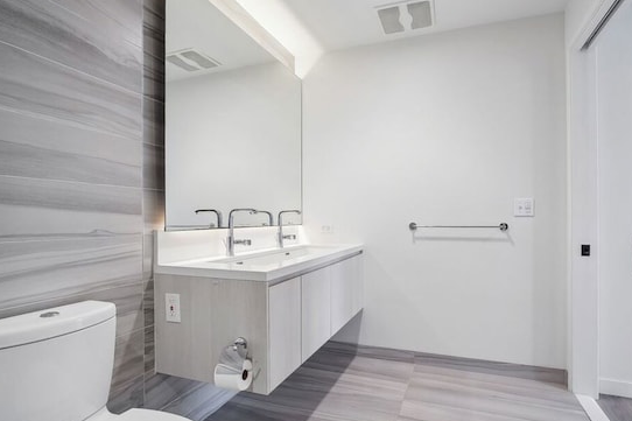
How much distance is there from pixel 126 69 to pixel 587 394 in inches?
117

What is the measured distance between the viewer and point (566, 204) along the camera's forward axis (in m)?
2.33

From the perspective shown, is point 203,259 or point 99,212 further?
point 203,259

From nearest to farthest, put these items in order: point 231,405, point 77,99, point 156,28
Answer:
1. point 77,99
2. point 156,28
3. point 231,405

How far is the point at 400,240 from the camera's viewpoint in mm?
2709

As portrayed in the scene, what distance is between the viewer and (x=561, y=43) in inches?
93.7

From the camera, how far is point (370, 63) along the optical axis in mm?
2842

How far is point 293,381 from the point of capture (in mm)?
2347

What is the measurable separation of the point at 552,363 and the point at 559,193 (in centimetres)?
112

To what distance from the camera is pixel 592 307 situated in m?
2.11

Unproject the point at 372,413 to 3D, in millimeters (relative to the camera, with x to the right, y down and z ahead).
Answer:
(311, 1108, 1958)

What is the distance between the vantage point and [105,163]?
57.2 inches

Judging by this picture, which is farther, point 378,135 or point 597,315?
point 378,135

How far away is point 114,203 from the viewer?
1.48 meters

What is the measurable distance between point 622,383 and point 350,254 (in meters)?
1.82

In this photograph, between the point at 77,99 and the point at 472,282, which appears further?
the point at 472,282

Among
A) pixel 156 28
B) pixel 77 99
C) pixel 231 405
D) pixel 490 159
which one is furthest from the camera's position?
pixel 490 159

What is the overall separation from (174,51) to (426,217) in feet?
6.23

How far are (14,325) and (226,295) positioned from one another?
691 mm

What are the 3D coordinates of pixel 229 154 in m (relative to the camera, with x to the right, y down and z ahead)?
(-0.52, -0.34, 2.22)

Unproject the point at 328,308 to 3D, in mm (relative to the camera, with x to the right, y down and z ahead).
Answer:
(74, 574, 2117)

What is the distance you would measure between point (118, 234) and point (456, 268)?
212 centimetres

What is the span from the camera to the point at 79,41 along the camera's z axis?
54.0 inches
